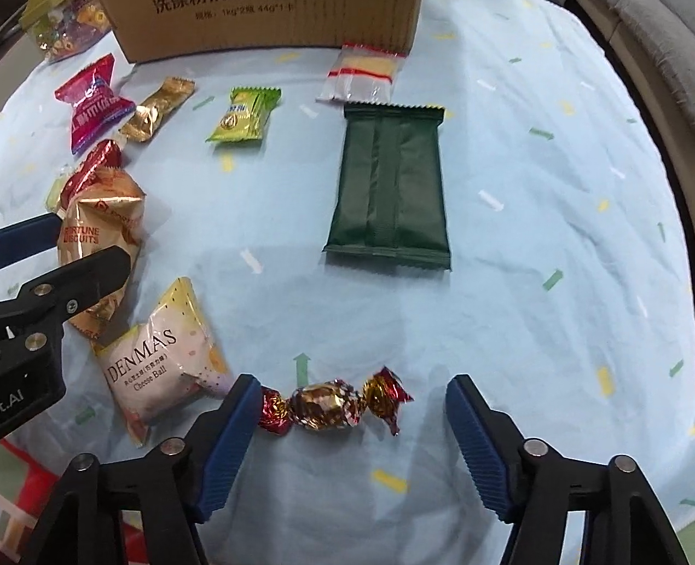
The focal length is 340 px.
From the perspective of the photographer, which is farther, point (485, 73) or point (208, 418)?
point (485, 73)

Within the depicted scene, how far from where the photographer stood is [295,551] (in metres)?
0.102

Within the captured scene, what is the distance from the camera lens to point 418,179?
0.472 ft

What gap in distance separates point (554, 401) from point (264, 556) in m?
0.140

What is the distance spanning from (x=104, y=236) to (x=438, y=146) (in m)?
0.161

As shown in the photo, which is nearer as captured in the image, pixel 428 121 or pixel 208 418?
pixel 208 418

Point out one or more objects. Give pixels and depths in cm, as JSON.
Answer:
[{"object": "toffee", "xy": [330, 407], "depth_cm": 10.9}]

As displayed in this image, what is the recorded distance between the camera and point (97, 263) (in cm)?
10.1

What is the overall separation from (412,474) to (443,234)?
0.099m

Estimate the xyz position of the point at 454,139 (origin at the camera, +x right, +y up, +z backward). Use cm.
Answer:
(5.8, 7.8, -16.5)

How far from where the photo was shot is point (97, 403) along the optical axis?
0.395 feet

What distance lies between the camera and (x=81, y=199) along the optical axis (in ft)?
0.356

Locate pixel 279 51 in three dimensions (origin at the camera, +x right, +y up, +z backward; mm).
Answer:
(-48, 163, -194)

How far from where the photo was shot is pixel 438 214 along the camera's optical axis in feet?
0.455

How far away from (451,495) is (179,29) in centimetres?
32.2

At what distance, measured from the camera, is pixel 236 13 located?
6.43 inches

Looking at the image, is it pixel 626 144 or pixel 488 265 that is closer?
pixel 488 265

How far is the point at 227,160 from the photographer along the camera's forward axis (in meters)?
0.162
